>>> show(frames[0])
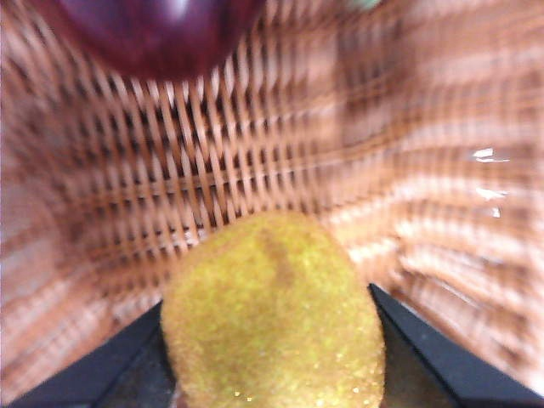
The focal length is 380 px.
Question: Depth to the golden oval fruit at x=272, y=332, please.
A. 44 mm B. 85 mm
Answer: B.

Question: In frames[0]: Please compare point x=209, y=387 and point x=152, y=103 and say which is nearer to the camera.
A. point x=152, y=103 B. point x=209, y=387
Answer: B.

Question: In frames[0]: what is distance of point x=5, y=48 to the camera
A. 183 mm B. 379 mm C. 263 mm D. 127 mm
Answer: D.

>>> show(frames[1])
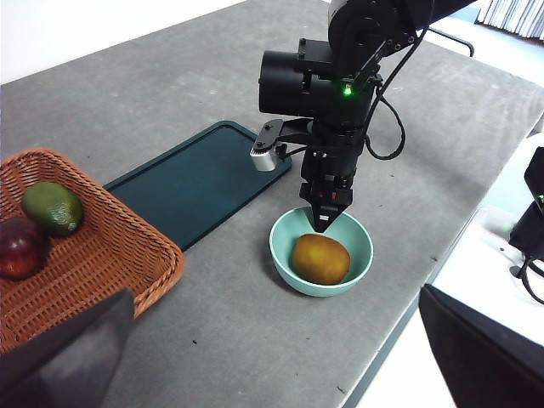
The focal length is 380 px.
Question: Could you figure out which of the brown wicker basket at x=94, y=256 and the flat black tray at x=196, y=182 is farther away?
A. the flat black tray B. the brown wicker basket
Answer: A.

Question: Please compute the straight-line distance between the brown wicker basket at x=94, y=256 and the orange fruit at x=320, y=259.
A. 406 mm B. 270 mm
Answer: B.

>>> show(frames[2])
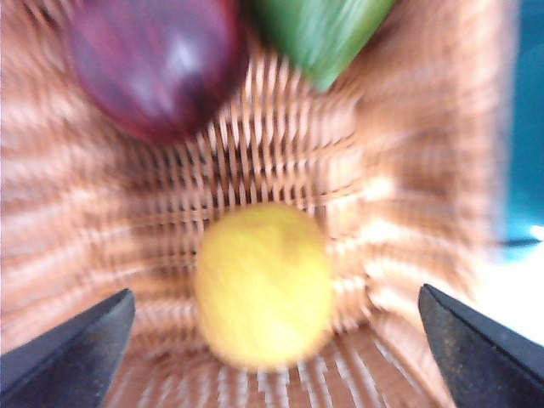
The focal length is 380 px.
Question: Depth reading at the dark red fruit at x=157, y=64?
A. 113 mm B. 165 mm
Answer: A.

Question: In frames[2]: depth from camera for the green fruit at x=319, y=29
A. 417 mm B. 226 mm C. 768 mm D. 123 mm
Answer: D.

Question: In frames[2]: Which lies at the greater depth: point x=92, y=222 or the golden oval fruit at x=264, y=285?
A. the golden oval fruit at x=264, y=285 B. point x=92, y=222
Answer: B.

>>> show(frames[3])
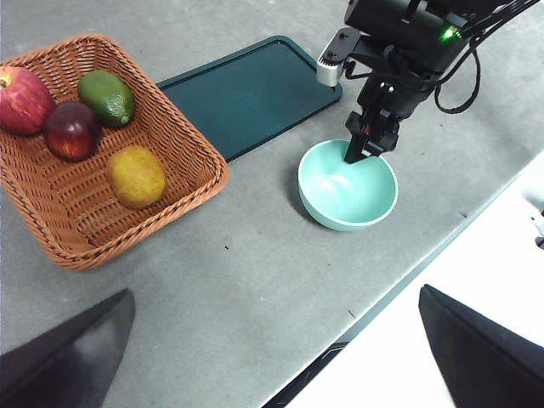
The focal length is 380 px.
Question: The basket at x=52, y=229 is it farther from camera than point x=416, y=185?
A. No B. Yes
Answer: A.

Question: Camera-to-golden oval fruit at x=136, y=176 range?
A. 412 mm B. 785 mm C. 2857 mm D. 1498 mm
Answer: A.

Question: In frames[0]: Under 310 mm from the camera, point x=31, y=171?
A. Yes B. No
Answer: A.

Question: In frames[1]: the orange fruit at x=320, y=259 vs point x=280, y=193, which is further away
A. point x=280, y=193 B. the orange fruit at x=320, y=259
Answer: A.

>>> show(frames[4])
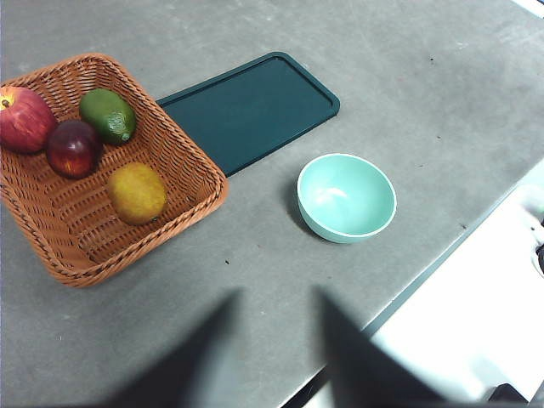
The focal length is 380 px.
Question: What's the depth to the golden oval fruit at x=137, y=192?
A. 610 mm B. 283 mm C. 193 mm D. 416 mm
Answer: D.

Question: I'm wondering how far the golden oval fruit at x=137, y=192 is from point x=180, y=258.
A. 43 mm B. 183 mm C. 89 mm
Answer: C.

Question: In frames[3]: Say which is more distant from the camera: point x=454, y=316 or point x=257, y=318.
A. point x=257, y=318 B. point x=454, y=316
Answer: A.

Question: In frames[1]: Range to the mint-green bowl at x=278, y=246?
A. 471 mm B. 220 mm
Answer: A.

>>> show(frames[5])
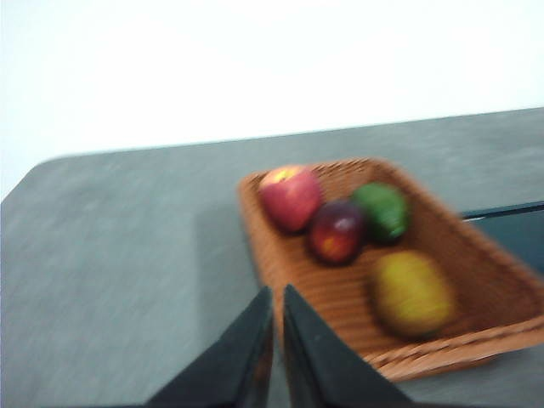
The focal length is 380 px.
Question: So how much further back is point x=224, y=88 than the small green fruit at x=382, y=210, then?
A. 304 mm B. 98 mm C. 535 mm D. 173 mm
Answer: A.

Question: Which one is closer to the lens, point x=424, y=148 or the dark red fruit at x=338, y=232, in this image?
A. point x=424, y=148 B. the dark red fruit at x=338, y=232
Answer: B.

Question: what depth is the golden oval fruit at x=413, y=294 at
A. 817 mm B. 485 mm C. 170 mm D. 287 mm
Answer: D.

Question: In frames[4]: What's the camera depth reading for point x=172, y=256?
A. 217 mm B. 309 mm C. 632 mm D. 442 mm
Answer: D.

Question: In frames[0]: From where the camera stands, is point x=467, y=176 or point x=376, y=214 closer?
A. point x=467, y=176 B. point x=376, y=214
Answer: A.

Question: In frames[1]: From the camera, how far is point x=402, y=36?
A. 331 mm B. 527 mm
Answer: A.

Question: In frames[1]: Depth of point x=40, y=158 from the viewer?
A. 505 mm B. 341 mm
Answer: A.

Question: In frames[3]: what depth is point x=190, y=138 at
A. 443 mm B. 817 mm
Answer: A.

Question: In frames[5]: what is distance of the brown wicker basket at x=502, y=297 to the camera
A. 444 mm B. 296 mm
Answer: B.

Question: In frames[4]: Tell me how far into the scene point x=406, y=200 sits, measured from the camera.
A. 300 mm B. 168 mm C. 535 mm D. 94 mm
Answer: C.

